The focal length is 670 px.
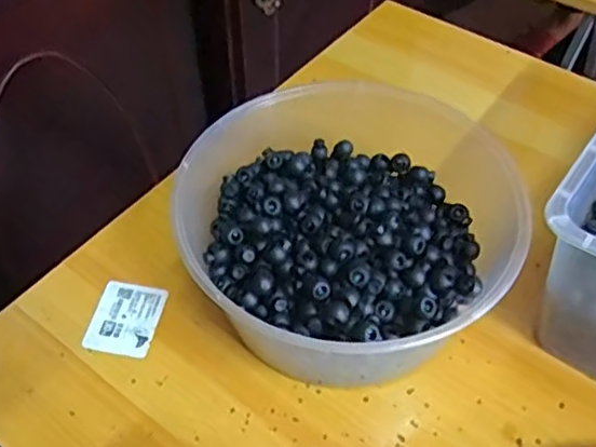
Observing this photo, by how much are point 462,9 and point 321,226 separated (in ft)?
3.721

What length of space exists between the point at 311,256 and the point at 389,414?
11.7 centimetres

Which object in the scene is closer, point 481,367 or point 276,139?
point 481,367

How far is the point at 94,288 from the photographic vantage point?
50.8 centimetres

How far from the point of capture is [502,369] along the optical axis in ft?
1.534

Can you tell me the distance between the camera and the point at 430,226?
0.481 metres

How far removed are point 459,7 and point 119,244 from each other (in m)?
1.149

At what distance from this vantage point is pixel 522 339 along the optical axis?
18.94 inches

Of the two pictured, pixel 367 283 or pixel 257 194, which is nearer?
pixel 367 283

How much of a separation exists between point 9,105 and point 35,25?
0.074 metres

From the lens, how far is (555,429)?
1.453ft

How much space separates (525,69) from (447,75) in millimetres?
77

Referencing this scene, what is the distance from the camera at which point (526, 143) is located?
0.604 metres

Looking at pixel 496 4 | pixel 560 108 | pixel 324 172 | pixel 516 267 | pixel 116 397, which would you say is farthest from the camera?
pixel 496 4

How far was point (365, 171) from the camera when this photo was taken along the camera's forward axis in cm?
51.5

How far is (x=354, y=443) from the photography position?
43.8cm

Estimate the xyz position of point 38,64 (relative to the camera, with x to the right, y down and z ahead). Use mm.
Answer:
(-222, -136, 564)

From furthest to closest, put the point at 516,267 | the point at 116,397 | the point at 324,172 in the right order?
1. the point at 324,172
2. the point at 116,397
3. the point at 516,267

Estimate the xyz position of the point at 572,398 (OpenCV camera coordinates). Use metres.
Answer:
(0.183, 0.117, 0.454)

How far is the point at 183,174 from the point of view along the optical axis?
1.506 ft

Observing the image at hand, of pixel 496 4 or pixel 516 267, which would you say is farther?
pixel 496 4

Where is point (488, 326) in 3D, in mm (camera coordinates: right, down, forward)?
(137, 74, 487)

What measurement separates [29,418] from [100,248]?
0.468 feet
